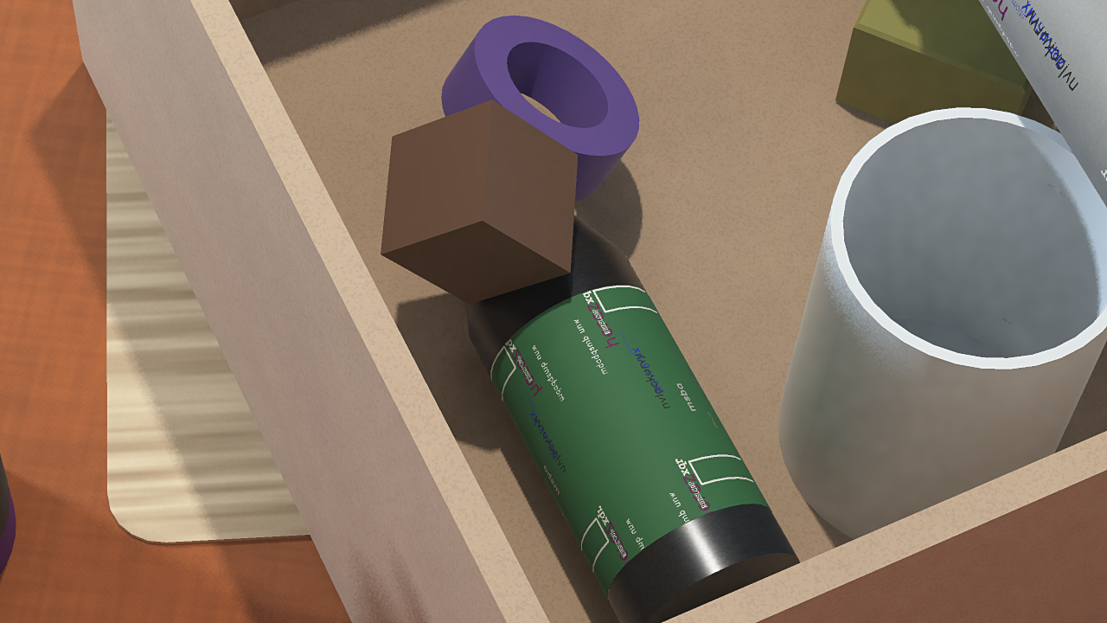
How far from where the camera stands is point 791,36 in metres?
0.82

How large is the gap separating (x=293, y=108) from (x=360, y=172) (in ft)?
0.10

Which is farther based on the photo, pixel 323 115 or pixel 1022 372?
pixel 323 115

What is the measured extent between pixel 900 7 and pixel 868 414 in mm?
149

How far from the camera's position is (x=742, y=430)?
75.0cm

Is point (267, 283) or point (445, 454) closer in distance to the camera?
point (445, 454)

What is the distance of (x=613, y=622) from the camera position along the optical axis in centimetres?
71.9

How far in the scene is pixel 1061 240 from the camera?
701 millimetres

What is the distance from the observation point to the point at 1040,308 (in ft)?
2.39

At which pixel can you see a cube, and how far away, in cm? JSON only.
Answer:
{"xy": [480, 203], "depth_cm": 68.3}

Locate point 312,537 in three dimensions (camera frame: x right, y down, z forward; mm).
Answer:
(-65, 61, 728)

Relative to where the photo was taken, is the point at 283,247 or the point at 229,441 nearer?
the point at 283,247

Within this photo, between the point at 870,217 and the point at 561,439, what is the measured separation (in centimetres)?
9.9

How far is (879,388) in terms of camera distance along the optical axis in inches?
26.31

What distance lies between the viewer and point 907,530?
1.809 feet

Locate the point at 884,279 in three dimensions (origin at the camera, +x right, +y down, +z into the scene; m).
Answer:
(0.091, -0.009, 0.744)

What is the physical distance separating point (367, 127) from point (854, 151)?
143 millimetres

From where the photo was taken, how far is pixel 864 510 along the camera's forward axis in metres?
0.72
